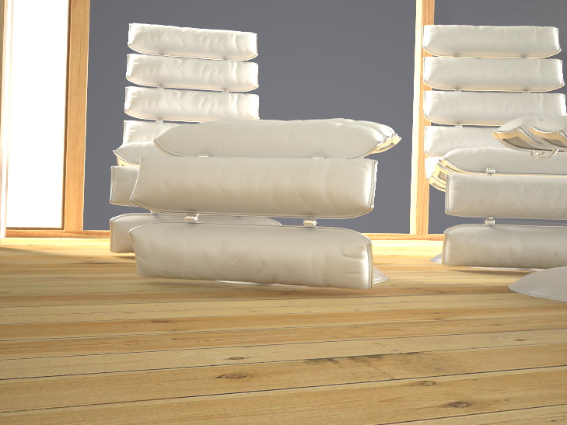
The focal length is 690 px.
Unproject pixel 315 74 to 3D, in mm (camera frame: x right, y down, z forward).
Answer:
(172, -743, 3682)

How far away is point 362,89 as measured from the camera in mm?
3778

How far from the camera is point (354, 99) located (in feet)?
12.4

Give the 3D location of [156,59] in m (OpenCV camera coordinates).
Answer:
(-0.54, -0.66, 2.97)

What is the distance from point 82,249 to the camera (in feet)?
8.45

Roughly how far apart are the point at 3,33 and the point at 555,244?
80.1 inches

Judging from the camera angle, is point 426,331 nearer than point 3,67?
Yes

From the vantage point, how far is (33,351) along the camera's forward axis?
0.90m

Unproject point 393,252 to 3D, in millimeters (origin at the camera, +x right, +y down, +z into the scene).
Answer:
(454, 167, 2840)

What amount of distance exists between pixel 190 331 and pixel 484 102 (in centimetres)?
199

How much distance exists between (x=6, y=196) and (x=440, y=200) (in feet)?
7.80

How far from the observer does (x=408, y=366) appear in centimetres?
86

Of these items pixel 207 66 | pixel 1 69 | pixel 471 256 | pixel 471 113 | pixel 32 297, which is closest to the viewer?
pixel 32 297

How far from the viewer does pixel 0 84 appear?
2524 mm

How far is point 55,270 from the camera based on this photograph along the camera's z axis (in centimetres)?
185

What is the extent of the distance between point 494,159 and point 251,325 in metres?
1.30

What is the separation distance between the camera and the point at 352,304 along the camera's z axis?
1.38m

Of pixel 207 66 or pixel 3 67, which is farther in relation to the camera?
pixel 207 66

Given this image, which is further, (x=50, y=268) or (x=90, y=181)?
(x=90, y=181)

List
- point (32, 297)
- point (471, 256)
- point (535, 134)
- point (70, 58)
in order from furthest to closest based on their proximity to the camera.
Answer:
point (70, 58) → point (471, 256) → point (535, 134) → point (32, 297)

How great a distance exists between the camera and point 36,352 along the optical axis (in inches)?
35.4

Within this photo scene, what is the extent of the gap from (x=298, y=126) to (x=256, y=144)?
0.36 ft

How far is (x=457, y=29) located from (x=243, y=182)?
5.53ft
